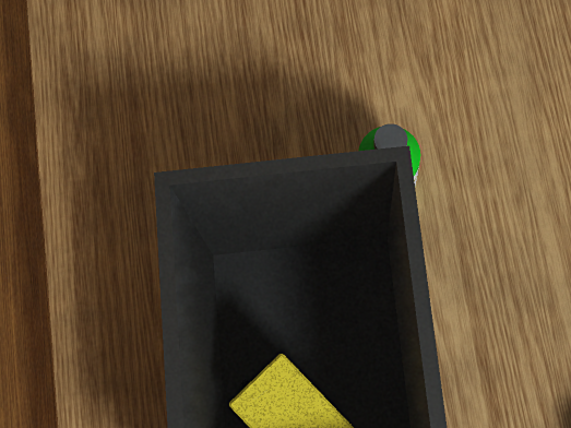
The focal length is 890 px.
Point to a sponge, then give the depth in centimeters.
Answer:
(294, 419), 75.0 centimeters

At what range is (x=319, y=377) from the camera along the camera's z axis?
0.863 meters

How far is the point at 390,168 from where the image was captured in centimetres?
70.7

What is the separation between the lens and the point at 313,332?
87.6 cm

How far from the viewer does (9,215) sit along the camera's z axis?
1.061 m

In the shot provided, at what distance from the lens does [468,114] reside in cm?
93.5

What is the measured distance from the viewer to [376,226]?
86.0 centimetres

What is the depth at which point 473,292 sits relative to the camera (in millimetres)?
879

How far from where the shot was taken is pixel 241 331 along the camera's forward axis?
882 mm

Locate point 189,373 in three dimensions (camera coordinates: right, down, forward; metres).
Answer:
(-0.074, 0.124, 0.693)

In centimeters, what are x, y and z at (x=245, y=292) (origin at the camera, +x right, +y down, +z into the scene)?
(-4.0, 7.8, 89.4)
